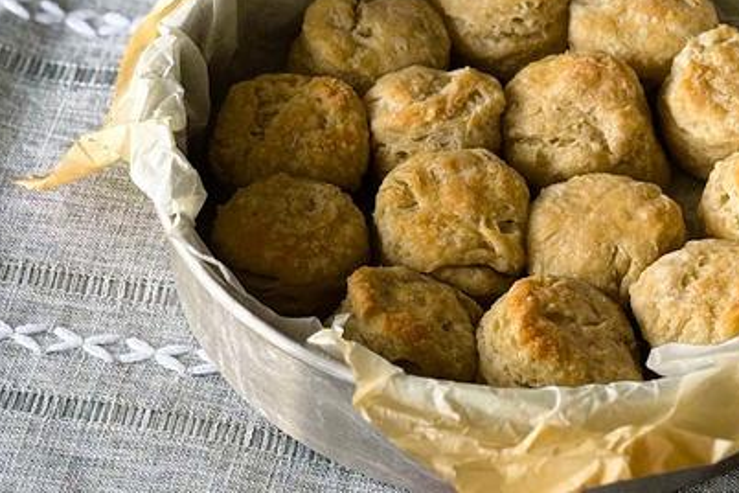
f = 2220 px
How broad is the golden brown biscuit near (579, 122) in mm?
56 mm
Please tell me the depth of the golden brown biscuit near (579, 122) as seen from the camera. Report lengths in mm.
782 mm
